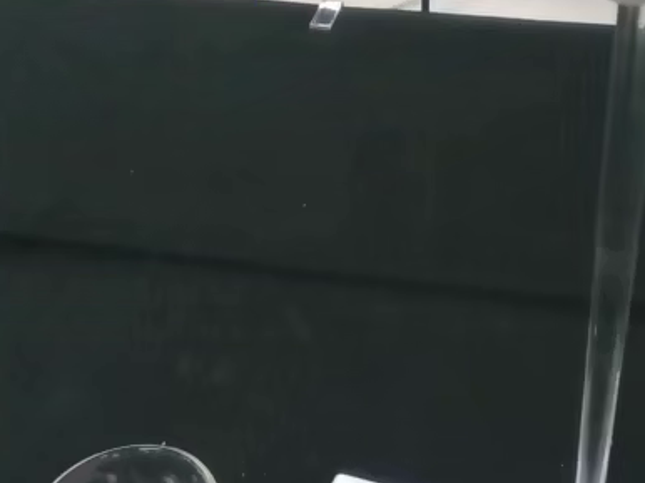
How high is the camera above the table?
The camera is at 405mm.

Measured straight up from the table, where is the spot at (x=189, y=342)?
It's 0mm up.

